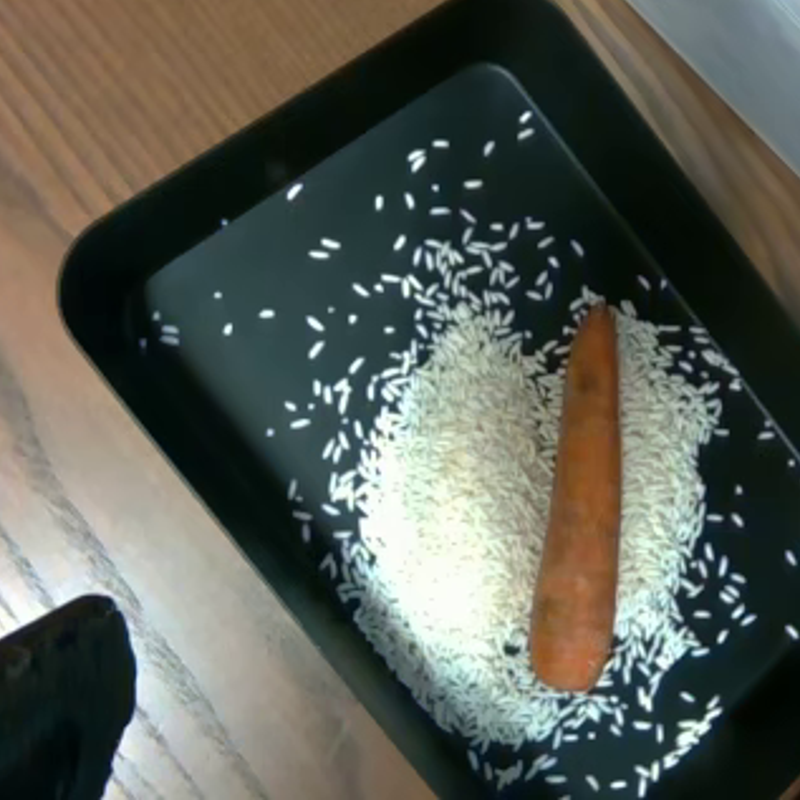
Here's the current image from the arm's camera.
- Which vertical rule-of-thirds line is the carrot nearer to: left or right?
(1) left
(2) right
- (2) right
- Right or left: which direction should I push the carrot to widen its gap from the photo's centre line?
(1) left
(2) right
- (2) right
